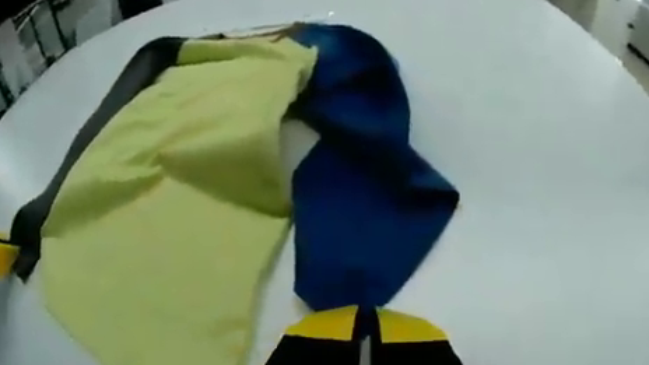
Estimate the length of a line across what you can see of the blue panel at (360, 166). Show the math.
Physical size ≈ 7.8 cm
Edges: (299, 167), (431, 166)
Apparent size = sqrt((431 - 299)^2 + (167 - 166)^2) = 132 px
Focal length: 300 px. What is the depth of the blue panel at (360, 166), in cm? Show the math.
Depth = focal length * physical size / apparent size = 300 * 7.8 / 132 = 17.7 cm
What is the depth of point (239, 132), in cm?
15.5
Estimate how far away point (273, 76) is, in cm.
25.8
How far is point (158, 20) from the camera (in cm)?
65.7
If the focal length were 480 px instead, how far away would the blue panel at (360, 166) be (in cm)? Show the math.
Depth = focal length * physical size / apparent size = 480 * 7.8 / 132 = 28.4 cm
